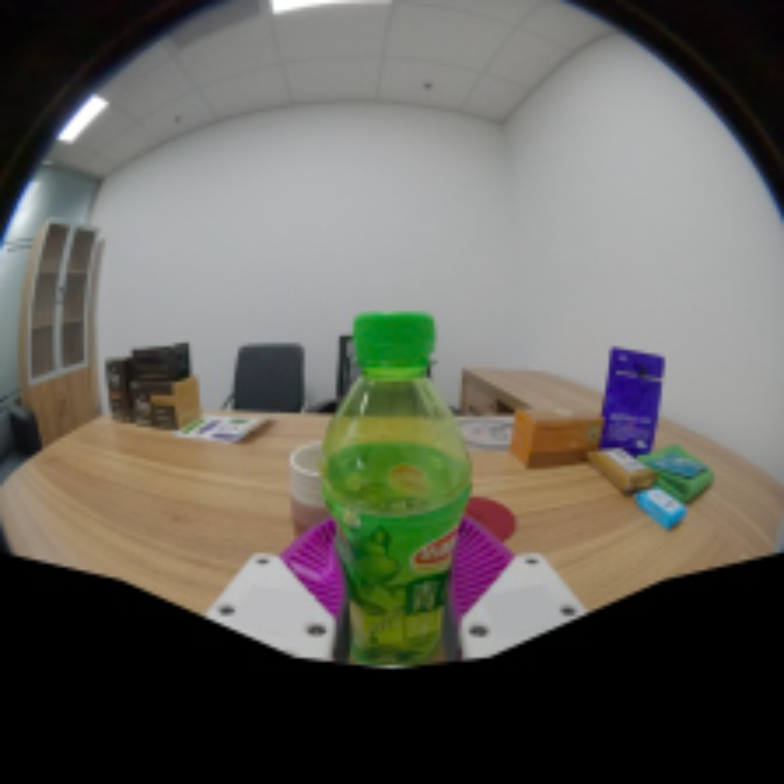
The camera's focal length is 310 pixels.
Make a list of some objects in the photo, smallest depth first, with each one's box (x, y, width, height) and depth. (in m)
white cup: [290, 441, 39, 95]; 0.281 m
red round coaster: [466, 497, 52, 45]; 0.308 m
orange box: [511, 410, 95, 59]; 0.407 m
purple bag: [598, 346, 67, 109]; 0.419 m
black box: [133, 343, 59, 39]; 0.457 m
black office chair: [224, 343, 80, 70]; 1.402 m

